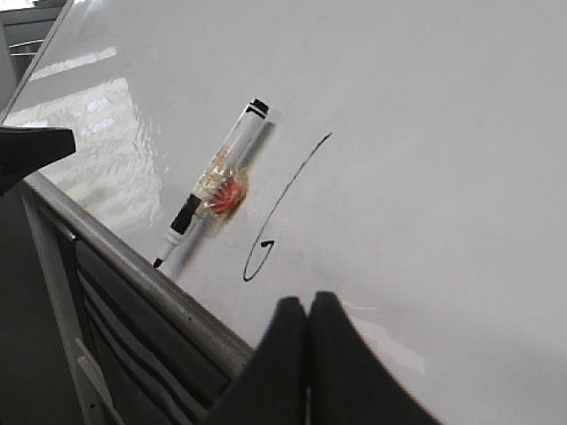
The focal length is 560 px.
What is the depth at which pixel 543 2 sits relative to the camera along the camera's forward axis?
28.6cm

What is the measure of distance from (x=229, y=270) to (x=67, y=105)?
44.4 centimetres

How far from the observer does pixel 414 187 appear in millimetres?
304

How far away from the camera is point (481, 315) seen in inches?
9.93

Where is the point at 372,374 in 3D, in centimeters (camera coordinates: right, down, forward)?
(1.3, 2.3, 8.2)

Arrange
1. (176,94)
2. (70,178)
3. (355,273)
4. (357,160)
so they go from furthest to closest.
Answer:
1. (70,178)
2. (176,94)
3. (357,160)
4. (355,273)

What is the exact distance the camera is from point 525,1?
11.58 inches

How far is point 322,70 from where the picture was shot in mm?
395

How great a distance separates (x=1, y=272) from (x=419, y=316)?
992 mm

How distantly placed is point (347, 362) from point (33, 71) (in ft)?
2.982

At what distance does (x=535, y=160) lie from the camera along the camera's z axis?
0.259 meters

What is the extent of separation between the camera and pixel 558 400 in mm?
220

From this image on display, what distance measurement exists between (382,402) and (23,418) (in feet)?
4.284

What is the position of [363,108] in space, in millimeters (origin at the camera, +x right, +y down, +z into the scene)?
(51, -66, 352)

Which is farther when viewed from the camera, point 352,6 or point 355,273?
point 352,6

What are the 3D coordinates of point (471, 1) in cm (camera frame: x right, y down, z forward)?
(11.0, -12.3, 32.0)

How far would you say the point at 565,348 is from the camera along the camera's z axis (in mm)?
224

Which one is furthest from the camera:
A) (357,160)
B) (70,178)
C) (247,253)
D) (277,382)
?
(70,178)

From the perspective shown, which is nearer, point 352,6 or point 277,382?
point 277,382

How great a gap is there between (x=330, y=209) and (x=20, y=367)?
3.368 feet

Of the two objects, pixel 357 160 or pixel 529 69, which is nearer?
pixel 529 69

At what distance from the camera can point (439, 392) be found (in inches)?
10.07

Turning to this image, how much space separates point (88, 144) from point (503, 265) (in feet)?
1.637
